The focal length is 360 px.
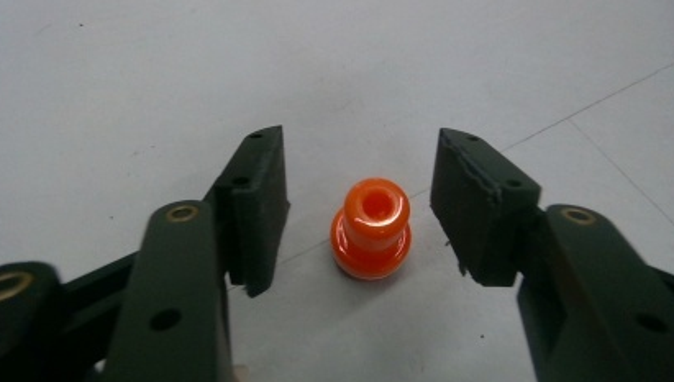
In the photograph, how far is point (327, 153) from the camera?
14.1cm

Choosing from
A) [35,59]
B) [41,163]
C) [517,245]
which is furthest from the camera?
[35,59]

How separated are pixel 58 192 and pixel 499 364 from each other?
0.550 feet

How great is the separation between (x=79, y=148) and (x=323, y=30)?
0.390 feet

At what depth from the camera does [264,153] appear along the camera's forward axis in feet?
0.302

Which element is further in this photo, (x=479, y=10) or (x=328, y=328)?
(x=479, y=10)

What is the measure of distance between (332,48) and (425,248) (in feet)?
0.333

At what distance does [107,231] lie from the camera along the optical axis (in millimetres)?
129

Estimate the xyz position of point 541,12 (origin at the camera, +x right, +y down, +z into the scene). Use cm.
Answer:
(10.0, -8.8, 17.3)

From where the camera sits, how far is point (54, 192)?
0.136 metres

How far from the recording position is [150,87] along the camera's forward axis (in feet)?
0.516

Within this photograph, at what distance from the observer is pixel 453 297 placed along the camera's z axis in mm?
116

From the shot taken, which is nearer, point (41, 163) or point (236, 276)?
point (236, 276)

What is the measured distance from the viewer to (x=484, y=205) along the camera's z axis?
0.079m

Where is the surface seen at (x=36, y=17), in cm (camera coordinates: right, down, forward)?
(-15.2, -8.8, 17.8)

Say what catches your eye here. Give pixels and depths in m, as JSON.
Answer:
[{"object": "white table cover", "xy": [154, 68], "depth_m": 0.162}, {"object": "small glossy orange peg", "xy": [369, 231], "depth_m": 0.091}]

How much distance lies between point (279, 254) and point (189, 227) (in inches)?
2.17

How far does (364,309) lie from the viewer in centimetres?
11.5
